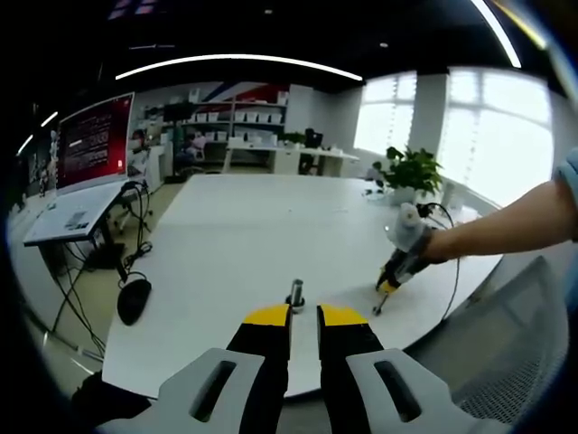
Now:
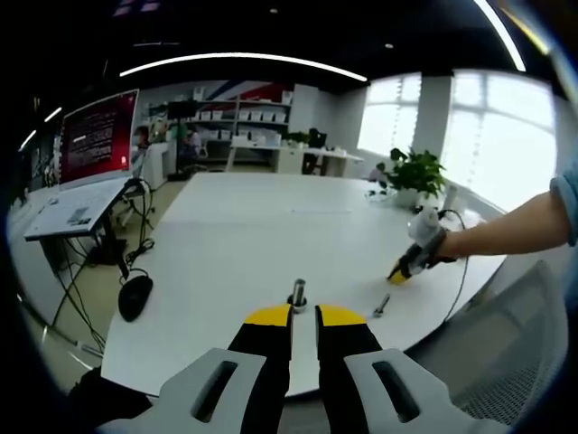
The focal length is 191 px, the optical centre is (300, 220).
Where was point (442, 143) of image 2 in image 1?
[438, 141]
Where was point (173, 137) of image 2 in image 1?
[169, 140]
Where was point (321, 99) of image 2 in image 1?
[317, 98]
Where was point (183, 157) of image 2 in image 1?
[180, 160]
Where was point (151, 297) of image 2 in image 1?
[150, 300]
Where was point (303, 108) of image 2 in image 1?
[299, 108]
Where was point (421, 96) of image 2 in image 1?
[416, 94]
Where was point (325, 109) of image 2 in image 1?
[321, 109]
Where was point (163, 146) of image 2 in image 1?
[159, 149]
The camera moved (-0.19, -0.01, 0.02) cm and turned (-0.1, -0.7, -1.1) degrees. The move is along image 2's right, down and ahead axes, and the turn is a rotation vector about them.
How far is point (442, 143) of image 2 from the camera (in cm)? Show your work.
Same point in image 1: (438, 141)
Lens distortion: too large to triangulate
Estimated depth ≈ 213.0 cm
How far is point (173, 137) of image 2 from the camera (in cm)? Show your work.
Same point in image 1: (169, 140)
Lens distortion: too large to triangulate
Estimated depth ≈ 308.8 cm
